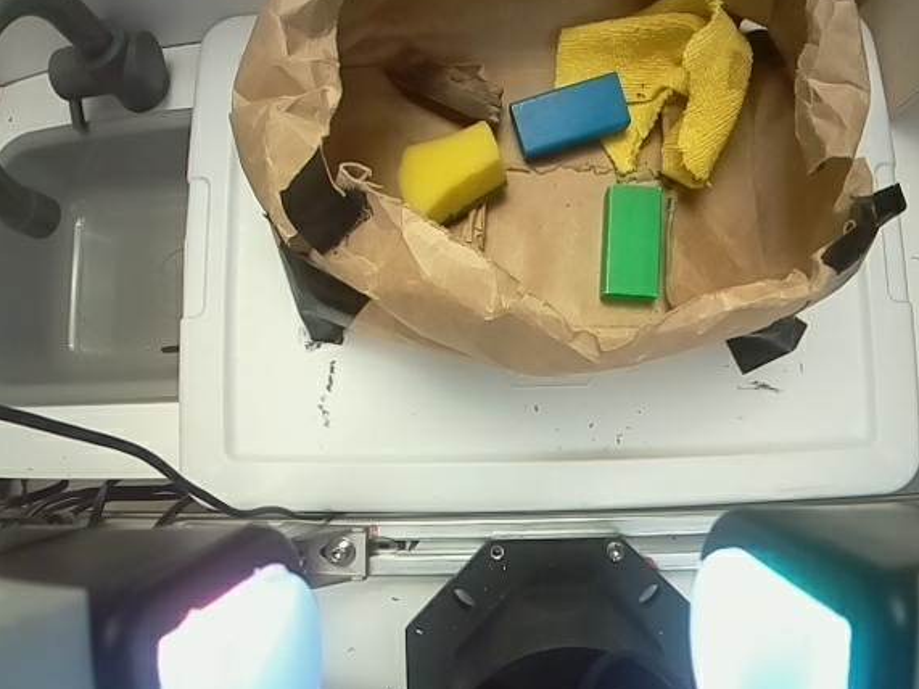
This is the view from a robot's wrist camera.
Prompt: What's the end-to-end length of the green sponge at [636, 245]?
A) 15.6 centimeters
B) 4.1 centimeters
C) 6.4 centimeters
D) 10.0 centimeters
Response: C

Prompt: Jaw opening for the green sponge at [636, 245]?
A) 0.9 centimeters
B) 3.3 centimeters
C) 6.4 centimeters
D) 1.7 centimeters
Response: B

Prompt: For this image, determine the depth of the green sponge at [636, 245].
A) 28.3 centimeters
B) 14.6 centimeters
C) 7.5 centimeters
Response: A

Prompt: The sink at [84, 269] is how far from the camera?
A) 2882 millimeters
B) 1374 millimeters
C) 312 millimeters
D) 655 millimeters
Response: C

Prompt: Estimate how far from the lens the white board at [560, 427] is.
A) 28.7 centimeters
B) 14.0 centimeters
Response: A

